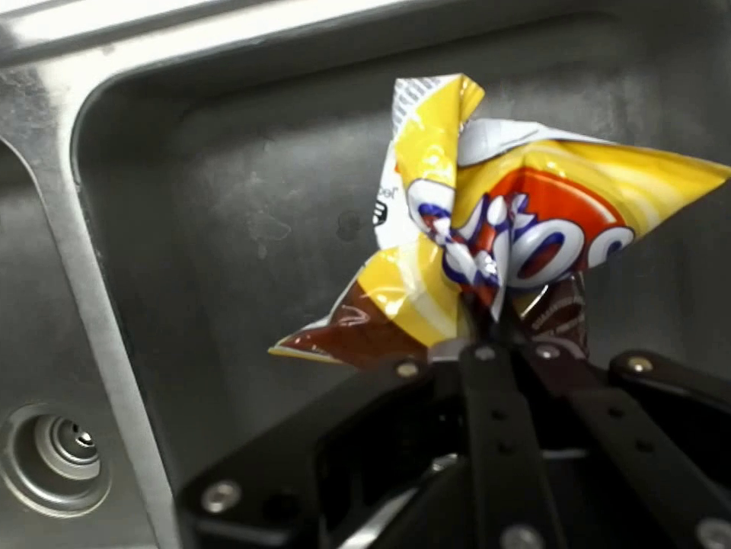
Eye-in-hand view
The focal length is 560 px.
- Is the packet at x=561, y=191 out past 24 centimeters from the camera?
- no
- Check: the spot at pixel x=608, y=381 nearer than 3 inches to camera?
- no
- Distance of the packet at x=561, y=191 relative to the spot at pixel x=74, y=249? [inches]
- 11.5 inches
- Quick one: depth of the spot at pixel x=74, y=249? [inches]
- 13.1 inches
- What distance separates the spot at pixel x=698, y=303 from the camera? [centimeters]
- 36.5 centimeters
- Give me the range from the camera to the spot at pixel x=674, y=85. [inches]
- 13.3 inches
